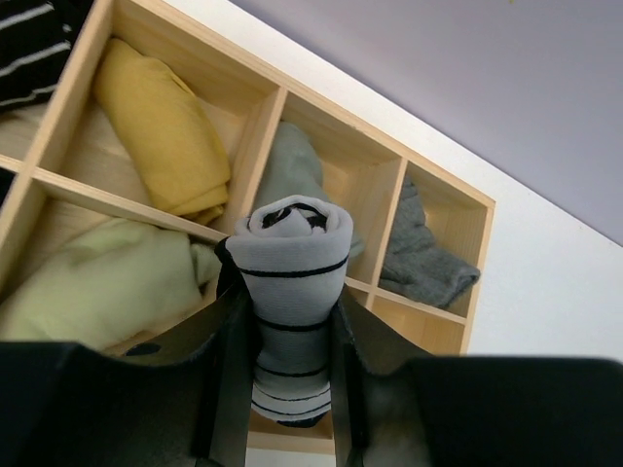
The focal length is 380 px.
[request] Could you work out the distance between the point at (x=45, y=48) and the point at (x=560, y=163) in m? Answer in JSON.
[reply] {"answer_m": 0.33}
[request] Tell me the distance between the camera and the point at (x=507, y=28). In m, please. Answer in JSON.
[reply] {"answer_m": 0.19}
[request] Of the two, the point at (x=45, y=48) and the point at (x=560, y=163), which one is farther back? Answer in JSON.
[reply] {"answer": "point at (x=560, y=163)"}
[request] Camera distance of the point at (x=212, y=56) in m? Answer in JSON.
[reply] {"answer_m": 0.16}
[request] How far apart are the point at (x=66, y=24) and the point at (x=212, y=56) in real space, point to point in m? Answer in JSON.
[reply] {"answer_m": 0.06}
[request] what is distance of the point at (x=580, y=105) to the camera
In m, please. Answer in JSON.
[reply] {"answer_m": 0.23}
